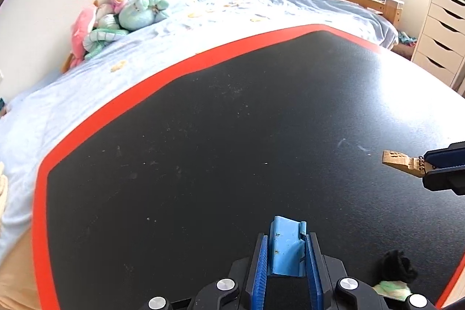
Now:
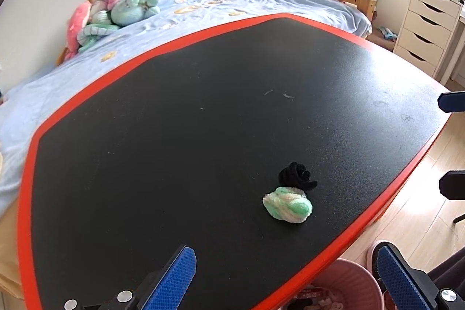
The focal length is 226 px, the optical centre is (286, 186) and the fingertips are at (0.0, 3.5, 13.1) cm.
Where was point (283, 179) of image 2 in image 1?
[387, 272]
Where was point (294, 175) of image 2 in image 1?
[399, 270]
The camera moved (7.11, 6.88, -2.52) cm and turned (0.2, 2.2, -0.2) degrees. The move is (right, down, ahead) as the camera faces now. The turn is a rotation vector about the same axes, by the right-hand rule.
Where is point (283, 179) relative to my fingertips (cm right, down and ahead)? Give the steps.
In image 1: (387, 272)
Lens distortion: too large to triangulate
Depth ~ 17.7 cm
Right of the camera = (x - centre x) * depth / focal length = (283 - 286) * 17.7 / 226 = -0.2 cm
Down from the camera = (y - centre y) * depth / focal length = (179 - 186) * 17.7 / 226 = -0.5 cm
Offset = (right, down, depth) - fingertips = (-0.2, -0.5, 17.7) - (0.0, 3.5, 13.1) = (-0.2, -4.0, 4.6) cm
Between the fingers? no
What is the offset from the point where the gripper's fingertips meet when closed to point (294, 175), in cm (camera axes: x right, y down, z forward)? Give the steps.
In image 1: (399, 270)
Lens distortion: too large to triangulate
Depth ~ 17.4 cm
Right of the camera = (x - centre x) * depth / focal length = (294 - 286) * 17.4 / 226 = 0.6 cm
Down from the camera = (y - centre y) * depth / focal length = (175 - 186) * 17.4 / 226 = -0.8 cm
Offset = (right, down, depth) - fingertips = (0.6, -0.8, 17.4) - (0.0, 3.5, 13.1) = (0.6, -4.3, 4.3) cm
Between the fingers? no
